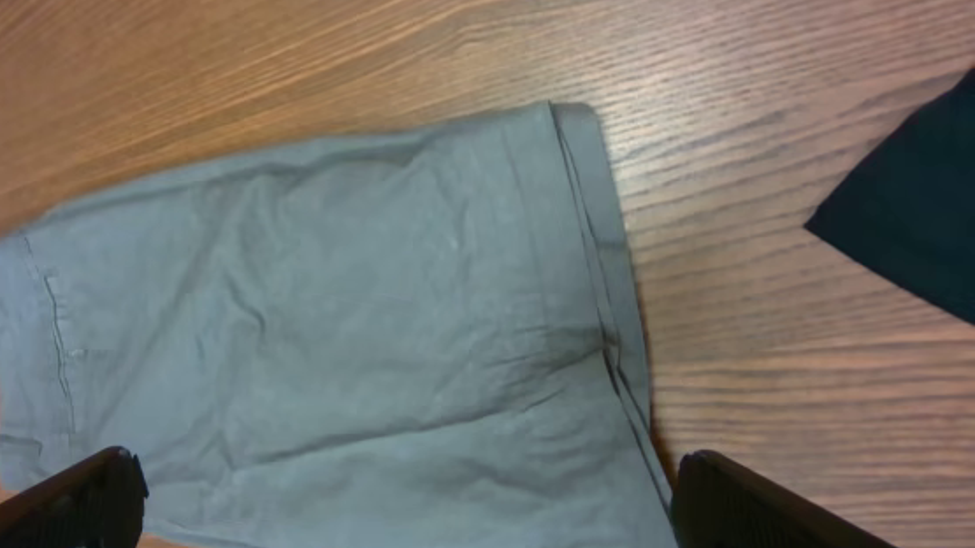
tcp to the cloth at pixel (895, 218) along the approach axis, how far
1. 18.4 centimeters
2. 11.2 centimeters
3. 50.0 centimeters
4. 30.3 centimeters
1.
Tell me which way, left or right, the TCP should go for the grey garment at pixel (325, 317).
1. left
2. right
1.
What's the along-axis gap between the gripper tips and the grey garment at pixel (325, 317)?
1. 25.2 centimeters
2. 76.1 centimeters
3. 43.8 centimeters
1.
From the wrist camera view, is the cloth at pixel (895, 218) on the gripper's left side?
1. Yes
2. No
2.
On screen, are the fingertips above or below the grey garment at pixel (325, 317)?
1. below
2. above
1.
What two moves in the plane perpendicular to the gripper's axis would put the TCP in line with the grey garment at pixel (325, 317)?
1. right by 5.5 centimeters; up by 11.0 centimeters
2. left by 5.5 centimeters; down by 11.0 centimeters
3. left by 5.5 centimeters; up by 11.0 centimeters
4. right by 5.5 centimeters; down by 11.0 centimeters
2.
